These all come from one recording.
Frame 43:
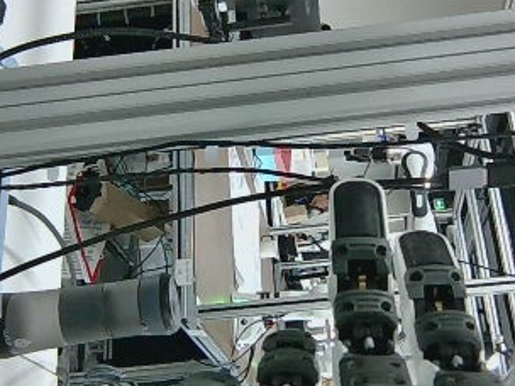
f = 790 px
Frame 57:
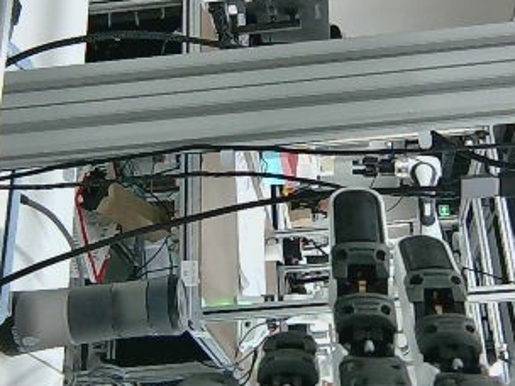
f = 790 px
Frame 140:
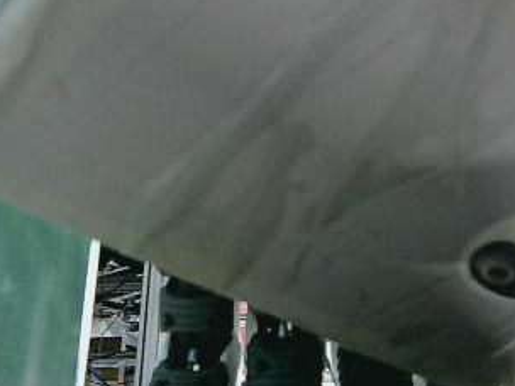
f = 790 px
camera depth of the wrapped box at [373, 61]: 88 mm
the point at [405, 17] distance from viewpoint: 85 mm
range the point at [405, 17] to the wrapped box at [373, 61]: 6 mm
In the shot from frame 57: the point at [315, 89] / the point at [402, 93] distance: 56 mm
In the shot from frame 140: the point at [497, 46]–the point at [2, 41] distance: 55 mm
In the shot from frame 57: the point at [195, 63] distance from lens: 523 mm
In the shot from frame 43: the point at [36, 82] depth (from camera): 523 mm
